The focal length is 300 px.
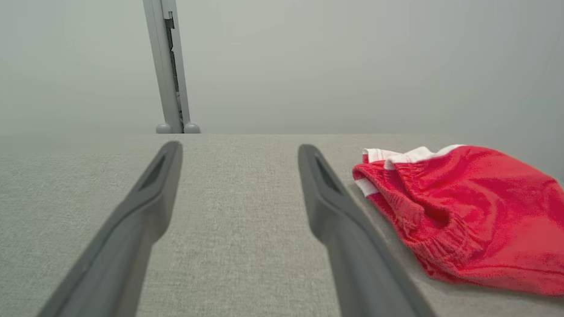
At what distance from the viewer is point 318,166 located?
9.8 centimetres

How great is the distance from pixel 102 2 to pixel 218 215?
54.6 cm

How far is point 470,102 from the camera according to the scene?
695 mm

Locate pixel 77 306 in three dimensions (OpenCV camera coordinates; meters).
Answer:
(-0.038, 0.028, 0.052)

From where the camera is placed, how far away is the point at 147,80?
2.063ft

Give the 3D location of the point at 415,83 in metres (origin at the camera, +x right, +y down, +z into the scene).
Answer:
(0.286, -0.164, 0.665)

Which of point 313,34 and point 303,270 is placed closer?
point 303,270

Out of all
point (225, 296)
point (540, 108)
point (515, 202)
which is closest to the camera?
point (225, 296)

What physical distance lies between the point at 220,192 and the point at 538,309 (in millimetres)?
257

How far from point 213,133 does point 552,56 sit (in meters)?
0.746

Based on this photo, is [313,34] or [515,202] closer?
[515,202]

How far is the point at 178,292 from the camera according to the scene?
0.674 ft

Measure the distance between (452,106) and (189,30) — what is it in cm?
60.3

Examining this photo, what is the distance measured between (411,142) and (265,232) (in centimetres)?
26.6

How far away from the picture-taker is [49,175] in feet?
1.002

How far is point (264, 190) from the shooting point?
11.96 inches

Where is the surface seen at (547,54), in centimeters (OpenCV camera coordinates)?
(54.8, -21.4, 64.1)

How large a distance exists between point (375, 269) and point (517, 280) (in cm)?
21.8

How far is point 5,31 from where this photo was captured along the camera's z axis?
53.9cm

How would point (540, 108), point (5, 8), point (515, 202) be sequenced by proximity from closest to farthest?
1. point (515, 202)
2. point (5, 8)
3. point (540, 108)

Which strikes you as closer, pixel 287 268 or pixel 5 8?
pixel 287 268

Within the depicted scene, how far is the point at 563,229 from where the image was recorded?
265mm

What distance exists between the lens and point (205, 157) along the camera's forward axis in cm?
35.4
